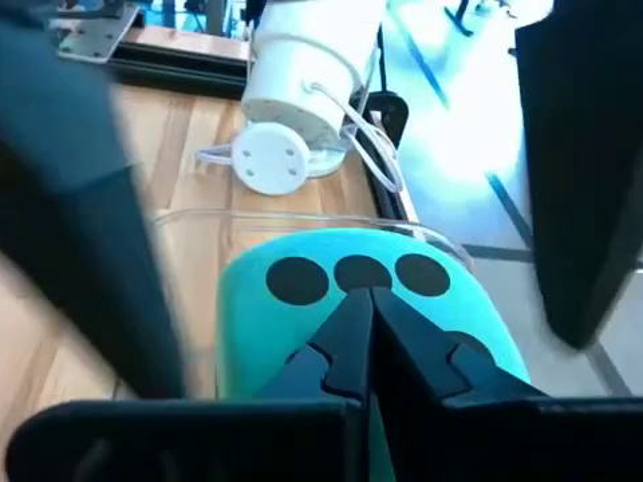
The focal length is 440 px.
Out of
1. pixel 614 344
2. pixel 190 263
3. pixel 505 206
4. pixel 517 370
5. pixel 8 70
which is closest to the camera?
pixel 8 70

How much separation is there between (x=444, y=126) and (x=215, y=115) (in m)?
2.267

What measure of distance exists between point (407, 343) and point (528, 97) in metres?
0.059

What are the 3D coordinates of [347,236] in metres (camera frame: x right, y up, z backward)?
(0.008, 0.001, -0.132)

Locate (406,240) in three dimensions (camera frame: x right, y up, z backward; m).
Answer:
(0.027, 0.000, -0.138)

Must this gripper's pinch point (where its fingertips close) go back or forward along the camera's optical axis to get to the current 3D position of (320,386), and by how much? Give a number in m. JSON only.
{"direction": "back", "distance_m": 0.047}

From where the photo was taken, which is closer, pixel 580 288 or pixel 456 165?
pixel 580 288

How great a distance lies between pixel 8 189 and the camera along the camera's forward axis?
0.191ft

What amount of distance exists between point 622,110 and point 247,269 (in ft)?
0.294

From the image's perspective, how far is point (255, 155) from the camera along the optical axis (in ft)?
1.232

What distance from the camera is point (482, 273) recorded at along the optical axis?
1667 mm

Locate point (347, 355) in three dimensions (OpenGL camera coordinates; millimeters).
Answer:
(4, -19, -71)

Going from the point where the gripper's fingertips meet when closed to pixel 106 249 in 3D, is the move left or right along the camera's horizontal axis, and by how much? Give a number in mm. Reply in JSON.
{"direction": "left", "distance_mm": 48}

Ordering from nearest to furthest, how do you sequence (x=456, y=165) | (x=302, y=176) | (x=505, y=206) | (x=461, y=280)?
1. (x=461, y=280)
2. (x=302, y=176)
3. (x=505, y=206)
4. (x=456, y=165)

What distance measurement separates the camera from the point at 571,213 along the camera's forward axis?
8.4 centimetres

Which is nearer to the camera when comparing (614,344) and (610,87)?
(610,87)

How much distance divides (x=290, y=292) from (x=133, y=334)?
0.046 metres

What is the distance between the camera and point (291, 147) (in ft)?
1.209

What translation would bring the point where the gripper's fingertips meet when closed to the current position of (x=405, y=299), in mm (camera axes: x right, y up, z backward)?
(9, 2, -9)

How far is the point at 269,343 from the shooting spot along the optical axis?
101mm

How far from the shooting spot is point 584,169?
8.0 cm

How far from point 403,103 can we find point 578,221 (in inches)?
18.94

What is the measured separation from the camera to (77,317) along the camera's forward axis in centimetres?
6.8

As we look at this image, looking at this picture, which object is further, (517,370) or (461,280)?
(461,280)

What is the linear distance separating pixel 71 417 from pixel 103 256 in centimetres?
3.7

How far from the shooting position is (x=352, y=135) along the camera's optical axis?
43.8 centimetres

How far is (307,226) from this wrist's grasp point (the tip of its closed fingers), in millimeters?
277
